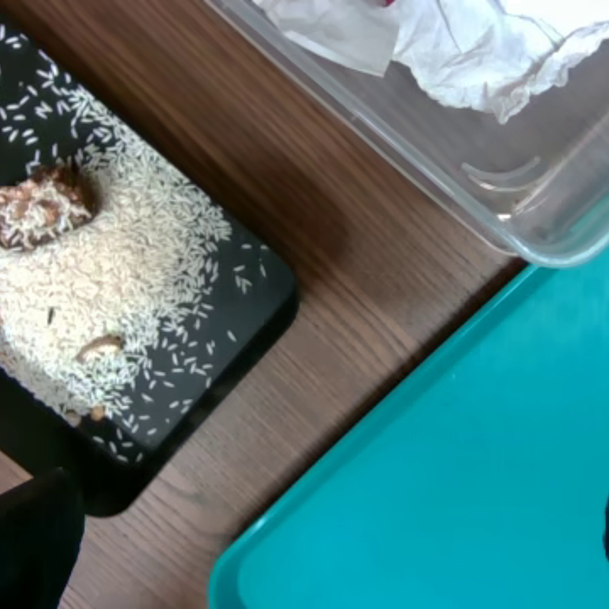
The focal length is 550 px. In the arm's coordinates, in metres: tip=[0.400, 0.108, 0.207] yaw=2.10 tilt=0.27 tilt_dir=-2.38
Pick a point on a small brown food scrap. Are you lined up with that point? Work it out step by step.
Small brown food scrap: pixel (34, 210)
Where the gripper would land: (369, 292)
Gap right in the image ≈ -0.175 m
Gap up in the image ≈ 0.044 m
Image right, in the arm's axes = (cos(yaw), sin(yaw)) = (cos(2.10), sin(2.10)) = (-0.505, 0.863)
Image up, in the arm's axes = (-sin(yaw), cos(yaw)) = (-0.863, -0.505)
Move = gap right · image right + gap up · image up = -0.175 · (-0.505, 0.863) + 0.044 · (-0.863, -0.505) = (0.050, -0.173) m
New position = tip + move = (0.400, 0.108) + (0.050, -0.173) = (0.450, -0.065) m
Distance to move = √(0.050² + (-0.173)²) = 0.180 m
Lined up (within 0.02 m)? 0.180 ≥ 0.02, so no
